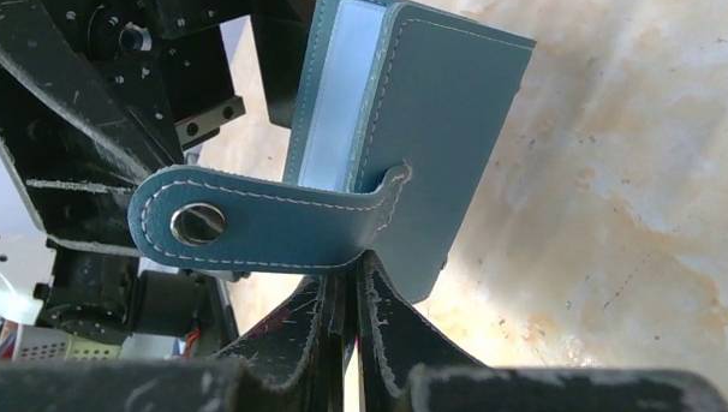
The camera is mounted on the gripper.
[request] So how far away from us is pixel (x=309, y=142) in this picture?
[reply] Approx. 163 millimeters
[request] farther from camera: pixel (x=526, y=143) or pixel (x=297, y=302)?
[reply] Pixel (x=526, y=143)
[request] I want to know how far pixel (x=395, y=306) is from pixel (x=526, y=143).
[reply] Approx. 141 millimeters
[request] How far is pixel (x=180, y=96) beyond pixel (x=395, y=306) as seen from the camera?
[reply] Approx. 117 millimeters
